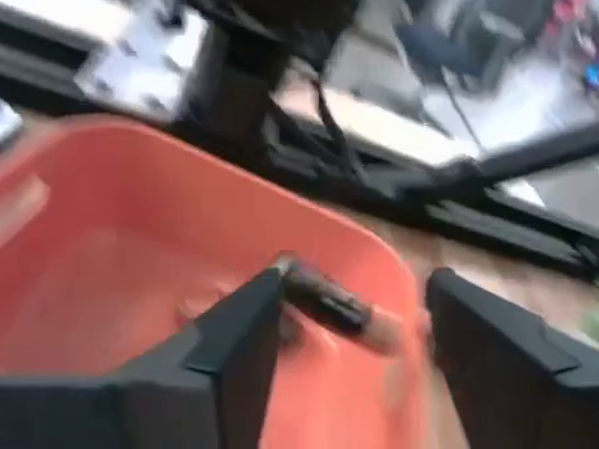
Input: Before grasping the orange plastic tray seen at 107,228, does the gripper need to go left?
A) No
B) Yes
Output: B
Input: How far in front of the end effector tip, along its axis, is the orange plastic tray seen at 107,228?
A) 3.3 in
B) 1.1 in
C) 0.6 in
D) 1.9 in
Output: A
